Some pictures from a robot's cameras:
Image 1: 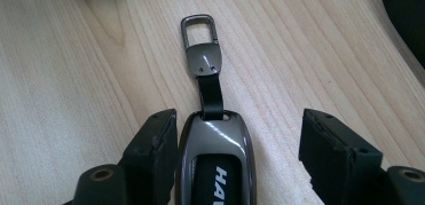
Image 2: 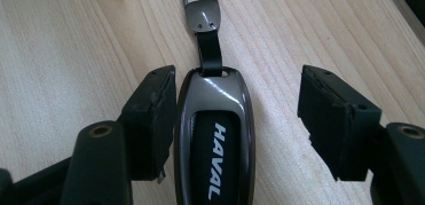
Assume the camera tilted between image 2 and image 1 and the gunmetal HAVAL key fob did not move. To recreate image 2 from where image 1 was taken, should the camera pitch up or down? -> Down
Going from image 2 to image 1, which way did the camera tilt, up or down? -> Up
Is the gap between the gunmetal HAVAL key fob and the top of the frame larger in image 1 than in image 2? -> Yes
